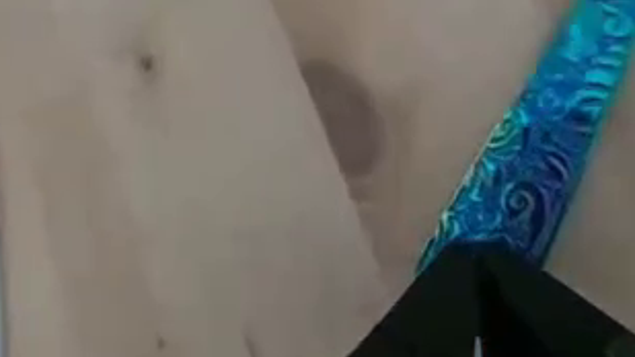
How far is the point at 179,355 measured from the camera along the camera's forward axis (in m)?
0.131

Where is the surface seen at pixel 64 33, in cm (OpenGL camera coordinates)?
(-5.0, 2.9, -14.0)

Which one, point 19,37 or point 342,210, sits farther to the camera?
point 19,37

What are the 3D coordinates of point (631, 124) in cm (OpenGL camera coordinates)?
(5.1, 0.9, -10.2)

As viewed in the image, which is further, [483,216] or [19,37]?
[19,37]

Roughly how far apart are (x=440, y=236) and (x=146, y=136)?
0.060m

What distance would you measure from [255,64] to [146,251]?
1.63 inches

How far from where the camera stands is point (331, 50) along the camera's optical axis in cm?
12.0

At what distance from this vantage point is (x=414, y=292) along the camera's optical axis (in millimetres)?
83

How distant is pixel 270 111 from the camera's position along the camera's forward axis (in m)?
0.125

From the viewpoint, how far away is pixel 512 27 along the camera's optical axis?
0.358ft

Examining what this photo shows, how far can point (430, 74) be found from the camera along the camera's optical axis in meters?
0.114

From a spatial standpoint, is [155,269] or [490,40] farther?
[155,269]

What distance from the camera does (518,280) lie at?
0.283 ft

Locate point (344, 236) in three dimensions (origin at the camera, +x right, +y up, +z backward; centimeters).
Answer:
(0.5, -1.0, -11.9)

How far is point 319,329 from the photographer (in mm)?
121

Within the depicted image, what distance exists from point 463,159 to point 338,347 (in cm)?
4.0

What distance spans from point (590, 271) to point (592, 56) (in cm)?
3.5

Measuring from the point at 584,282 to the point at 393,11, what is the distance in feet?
0.186

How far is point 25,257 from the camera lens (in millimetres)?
143

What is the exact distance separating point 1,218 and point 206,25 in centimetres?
5.9
